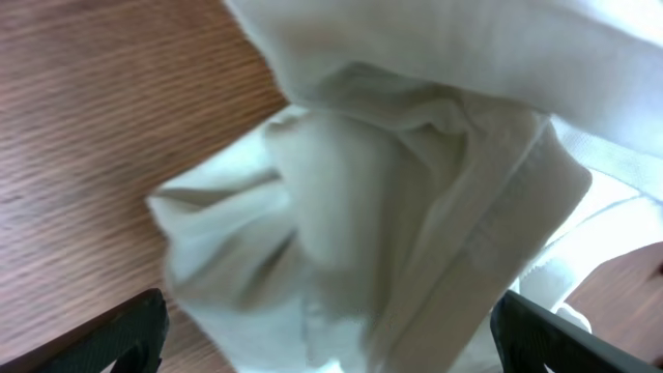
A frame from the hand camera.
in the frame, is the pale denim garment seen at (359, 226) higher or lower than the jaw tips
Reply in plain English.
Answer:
In the frame, the pale denim garment seen at (359, 226) appears higher than the jaw tips.
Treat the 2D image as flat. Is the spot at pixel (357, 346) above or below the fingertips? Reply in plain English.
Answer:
The spot at pixel (357, 346) appears below the fingertips in the 2D image.
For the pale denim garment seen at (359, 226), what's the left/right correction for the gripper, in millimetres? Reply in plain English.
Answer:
Centering the tool tip on the pale denim garment seen at (359, 226) calls for a sideways translation of 11 millimetres right.
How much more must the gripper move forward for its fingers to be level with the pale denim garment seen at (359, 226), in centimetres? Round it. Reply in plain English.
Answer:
The approach-axis offset between the TCP and the pale denim garment seen at (359, 226) is 4 centimetres.
